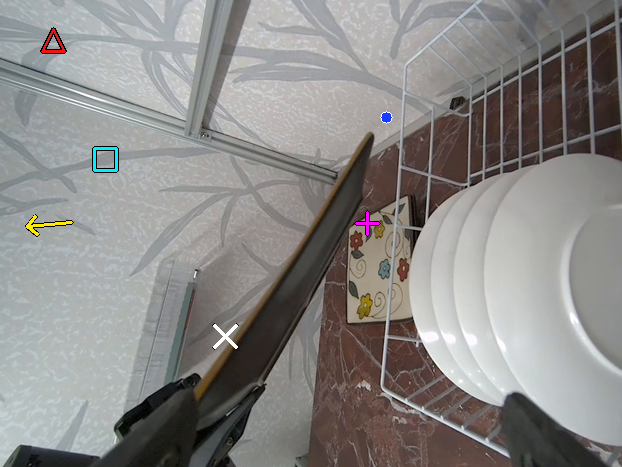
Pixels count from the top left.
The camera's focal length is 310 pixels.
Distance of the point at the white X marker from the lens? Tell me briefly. I'd say 78.6 cm.
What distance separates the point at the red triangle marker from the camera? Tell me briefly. I'd estimate 58.1 cm.
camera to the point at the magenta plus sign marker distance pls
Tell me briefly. It's about 66.5 cm away.
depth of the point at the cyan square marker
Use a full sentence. The point at the cyan square marker sits about 72.8 cm away.
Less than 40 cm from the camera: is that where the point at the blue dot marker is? No.
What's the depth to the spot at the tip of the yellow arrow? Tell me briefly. 66.5 cm.
